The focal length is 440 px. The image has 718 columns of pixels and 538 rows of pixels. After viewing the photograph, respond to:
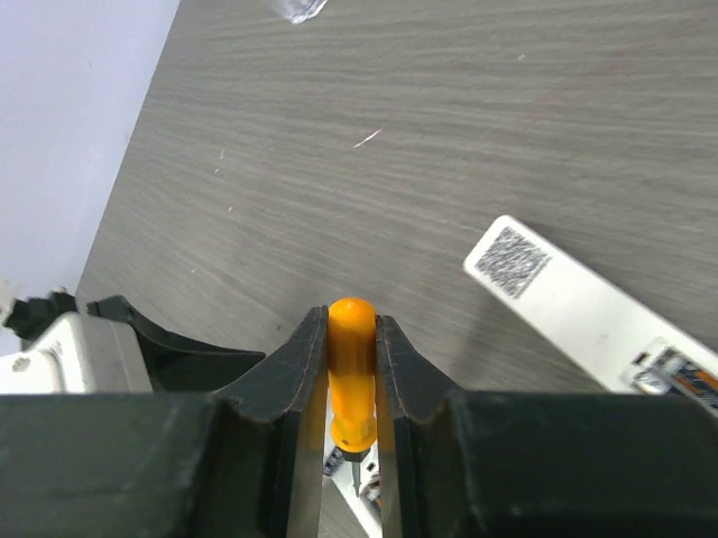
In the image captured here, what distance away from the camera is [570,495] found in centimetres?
2.9

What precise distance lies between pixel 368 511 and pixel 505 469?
0.797ft

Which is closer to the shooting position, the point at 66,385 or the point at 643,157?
the point at 66,385

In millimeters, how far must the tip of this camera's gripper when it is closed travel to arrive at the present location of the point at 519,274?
99

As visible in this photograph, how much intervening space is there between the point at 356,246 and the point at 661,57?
194 millimetres

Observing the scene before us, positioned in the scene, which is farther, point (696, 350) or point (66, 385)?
point (696, 350)

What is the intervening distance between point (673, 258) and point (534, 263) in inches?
2.25

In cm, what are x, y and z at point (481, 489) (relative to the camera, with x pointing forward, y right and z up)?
(2.9, 0.8, -1.5)

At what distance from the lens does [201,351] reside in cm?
26.6

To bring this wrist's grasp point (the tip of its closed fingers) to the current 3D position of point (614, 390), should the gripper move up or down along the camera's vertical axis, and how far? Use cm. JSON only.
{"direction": "down", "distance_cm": 3.1}

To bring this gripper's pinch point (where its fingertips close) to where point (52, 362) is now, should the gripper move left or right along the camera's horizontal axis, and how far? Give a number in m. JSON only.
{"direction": "left", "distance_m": 0.094}

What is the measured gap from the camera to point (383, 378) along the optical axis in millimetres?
89

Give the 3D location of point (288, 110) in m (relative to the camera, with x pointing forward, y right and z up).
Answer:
(0.380, -0.062, 0.137)

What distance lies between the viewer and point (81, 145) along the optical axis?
60.1 centimetres

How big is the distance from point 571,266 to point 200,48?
0.494m

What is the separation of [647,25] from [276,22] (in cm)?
32.5

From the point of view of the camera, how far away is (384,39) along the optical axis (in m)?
0.324

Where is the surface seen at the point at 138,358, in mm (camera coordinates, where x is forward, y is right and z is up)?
(163, -83, -33)

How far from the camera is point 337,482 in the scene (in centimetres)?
26.5

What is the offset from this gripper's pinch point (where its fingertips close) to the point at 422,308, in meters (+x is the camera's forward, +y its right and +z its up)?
(0.112, 0.039, -0.006)

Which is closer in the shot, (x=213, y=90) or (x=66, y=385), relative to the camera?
(x=66, y=385)

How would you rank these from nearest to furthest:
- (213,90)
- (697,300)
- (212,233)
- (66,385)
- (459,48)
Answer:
(66,385)
(697,300)
(459,48)
(212,233)
(213,90)

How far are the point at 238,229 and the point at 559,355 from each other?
0.934 ft

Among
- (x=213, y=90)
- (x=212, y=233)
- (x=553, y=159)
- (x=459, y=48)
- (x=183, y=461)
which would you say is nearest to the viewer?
(x=183, y=461)

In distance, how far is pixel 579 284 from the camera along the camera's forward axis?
0.626 feet

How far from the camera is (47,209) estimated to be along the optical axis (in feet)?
1.968

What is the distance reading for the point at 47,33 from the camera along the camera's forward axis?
21.25 inches
